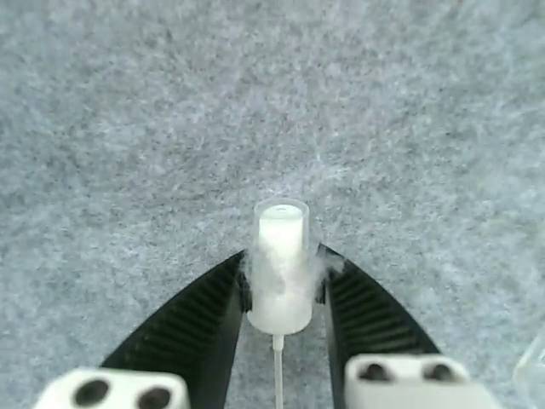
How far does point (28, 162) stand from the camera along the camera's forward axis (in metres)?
0.126

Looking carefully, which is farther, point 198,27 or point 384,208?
point 384,208

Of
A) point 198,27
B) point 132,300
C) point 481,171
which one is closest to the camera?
point 198,27

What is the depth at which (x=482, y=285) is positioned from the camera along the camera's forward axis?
0.502ft

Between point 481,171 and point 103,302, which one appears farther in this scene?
point 103,302

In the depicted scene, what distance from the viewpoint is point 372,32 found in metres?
0.109

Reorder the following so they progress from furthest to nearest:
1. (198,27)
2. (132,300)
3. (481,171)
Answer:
(132,300) → (481,171) → (198,27)

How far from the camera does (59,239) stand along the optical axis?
14.0 cm

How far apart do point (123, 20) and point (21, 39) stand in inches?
1.19

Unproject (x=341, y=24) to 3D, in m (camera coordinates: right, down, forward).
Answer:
(0.019, -0.050, 0.108)

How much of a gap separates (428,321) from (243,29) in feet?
0.441

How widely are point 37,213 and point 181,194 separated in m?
0.051

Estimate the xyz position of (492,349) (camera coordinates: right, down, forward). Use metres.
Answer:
(0.097, 0.064, 0.170)

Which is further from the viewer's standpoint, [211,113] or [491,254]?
[491,254]

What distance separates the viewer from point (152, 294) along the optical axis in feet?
0.498

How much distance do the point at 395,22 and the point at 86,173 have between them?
0.106 meters

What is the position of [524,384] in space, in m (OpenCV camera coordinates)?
(0.119, 0.086, 0.181)

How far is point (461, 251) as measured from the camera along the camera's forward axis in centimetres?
14.5

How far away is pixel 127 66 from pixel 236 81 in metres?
0.032

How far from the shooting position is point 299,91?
116 millimetres

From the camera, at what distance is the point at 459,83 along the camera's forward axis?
11.6 centimetres

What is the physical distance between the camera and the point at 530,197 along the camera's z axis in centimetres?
13.4

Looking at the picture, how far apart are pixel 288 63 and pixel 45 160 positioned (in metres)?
0.084
